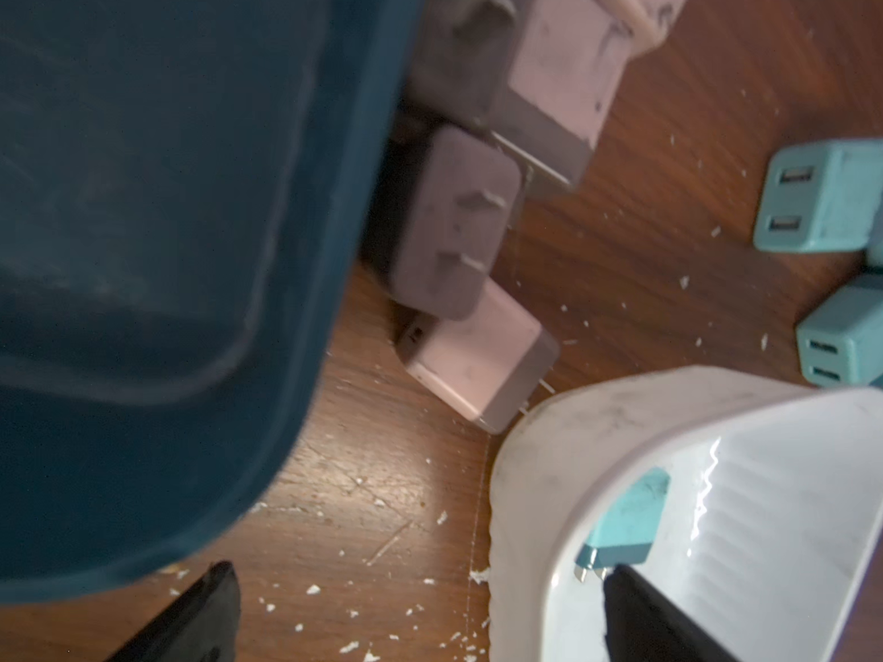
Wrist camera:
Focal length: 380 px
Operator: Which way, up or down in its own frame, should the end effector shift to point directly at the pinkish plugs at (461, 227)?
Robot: up
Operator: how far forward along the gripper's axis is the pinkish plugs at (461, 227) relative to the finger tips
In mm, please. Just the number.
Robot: 35
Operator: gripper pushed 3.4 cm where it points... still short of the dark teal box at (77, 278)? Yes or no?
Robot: yes
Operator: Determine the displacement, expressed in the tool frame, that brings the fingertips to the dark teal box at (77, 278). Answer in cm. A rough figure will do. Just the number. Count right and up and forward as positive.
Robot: [-10, 5, 5]
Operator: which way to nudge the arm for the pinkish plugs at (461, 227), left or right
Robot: right
